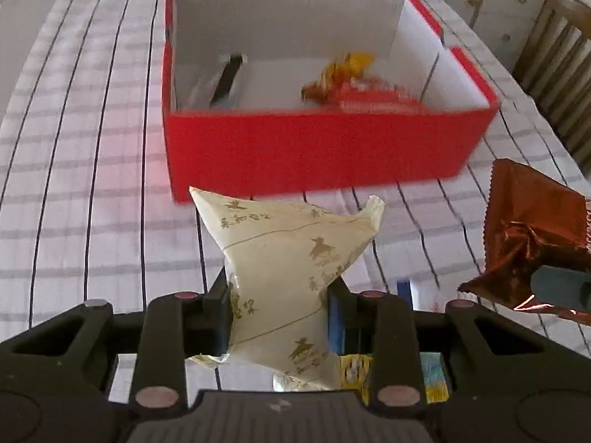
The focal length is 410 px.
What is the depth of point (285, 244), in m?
0.124
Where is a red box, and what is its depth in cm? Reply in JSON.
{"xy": [290, 27], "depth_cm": 44.7}
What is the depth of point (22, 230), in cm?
30.1
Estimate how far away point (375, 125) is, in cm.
29.2
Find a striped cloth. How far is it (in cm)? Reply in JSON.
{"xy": [76, 219], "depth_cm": 31.6}
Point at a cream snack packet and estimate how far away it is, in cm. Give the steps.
Pixel: (284, 251)
Edges: (279, 372), (287, 201)
Apparent span = √((287 - 279)² + (372 - 201)²) = 171 px
True span ≈ 5.6 cm
Distance from the camera = focal length × true span / apparent span = 410 × 5.6 / 171 = 13.4 cm
